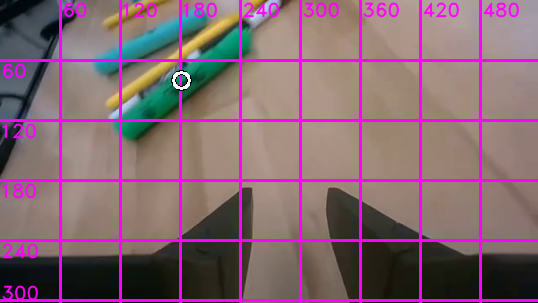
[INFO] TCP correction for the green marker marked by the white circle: 73 millimetres left, then 36 millimetres up.
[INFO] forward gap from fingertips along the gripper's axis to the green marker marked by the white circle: 110 millimetres.
